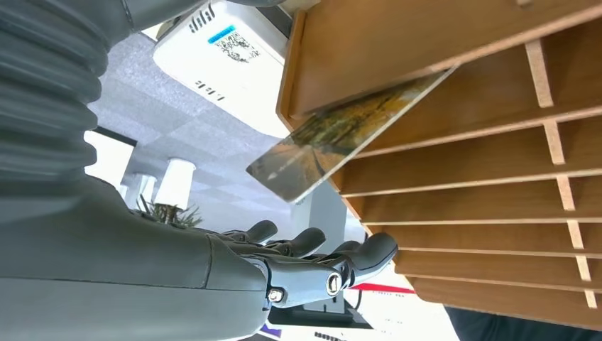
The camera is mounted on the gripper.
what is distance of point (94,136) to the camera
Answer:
approximately 242.1 centimetres
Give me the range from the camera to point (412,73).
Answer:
approximately 10.7 centimetres
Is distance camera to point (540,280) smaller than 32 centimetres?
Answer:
yes
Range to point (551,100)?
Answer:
approximately 9.4 centimetres
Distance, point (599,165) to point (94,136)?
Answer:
approximately 291.8 centimetres
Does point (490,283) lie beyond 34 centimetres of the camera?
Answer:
no
